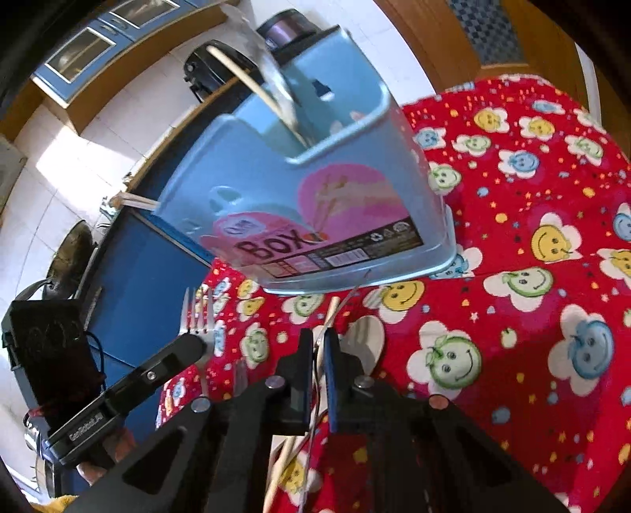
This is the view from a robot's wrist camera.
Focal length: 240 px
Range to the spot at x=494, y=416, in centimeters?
7.2 cm.

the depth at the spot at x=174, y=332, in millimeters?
589 mm.

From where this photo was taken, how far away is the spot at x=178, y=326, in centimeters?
59.7 cm.

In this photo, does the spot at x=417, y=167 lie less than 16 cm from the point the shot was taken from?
Yes.

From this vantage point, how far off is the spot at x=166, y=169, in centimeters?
50.6 cm.

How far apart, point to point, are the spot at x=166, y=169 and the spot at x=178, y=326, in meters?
0.438 m.

